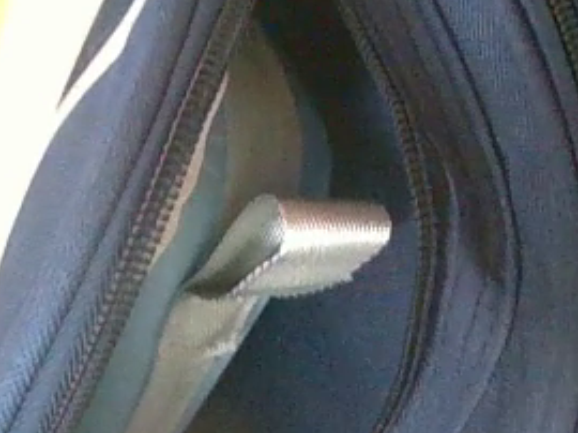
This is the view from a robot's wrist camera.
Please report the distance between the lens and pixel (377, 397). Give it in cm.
About 14.8 cm
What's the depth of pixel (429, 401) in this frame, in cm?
About 13.2 cm
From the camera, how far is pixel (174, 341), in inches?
About 5.7 in
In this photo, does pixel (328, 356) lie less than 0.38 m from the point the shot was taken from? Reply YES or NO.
YES
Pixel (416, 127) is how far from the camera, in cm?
About 13.1 cm
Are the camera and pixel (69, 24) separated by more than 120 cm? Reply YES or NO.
NO
